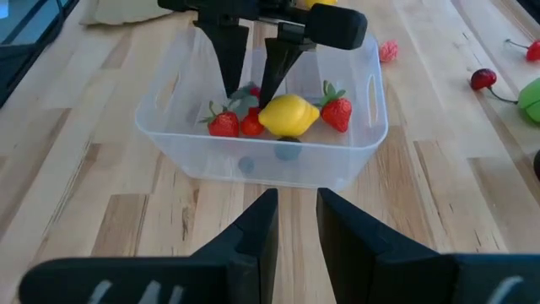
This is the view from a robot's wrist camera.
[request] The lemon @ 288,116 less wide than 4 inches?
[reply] Yes.
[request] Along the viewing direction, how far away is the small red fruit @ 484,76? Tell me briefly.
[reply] The distance from the camera to the small red fruit @ 484,76 is 12.4 inches.
